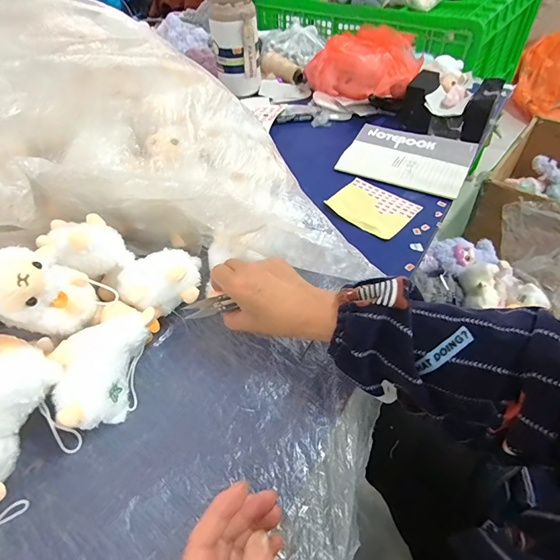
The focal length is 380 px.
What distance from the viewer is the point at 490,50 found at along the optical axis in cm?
93.6

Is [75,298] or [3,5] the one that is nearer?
[75,298]

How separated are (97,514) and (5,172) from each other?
319mm

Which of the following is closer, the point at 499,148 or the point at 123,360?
the point at 123,360

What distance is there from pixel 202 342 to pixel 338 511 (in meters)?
0.212

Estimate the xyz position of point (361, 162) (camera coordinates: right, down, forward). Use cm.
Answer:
(13.6, -19.5, 62.5)

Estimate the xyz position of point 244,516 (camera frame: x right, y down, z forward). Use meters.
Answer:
(-0.023, 0.152, 0.242)

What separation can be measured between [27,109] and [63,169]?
0.058 m

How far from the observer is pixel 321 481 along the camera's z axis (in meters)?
0.325

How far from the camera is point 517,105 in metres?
1.820

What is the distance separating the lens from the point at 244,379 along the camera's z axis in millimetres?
387

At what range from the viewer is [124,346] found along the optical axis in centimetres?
37.3

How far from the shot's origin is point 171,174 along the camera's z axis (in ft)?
1.407

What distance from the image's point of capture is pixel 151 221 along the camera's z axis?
1.517 ft

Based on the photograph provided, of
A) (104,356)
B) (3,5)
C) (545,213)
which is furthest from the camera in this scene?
(545,213)

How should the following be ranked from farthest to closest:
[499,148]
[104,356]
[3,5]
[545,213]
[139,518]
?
[499,148]
[545,213]
[3,5]
[104,356]
[139,518]

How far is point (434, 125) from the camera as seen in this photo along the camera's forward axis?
2.277 ft

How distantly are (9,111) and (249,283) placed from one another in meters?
0.261

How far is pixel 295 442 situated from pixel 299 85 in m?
0.783

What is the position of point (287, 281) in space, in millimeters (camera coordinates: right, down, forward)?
(7, 2, 363)

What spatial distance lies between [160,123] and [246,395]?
316mm

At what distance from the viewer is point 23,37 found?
464 mm

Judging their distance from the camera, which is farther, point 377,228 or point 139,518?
point 377,228
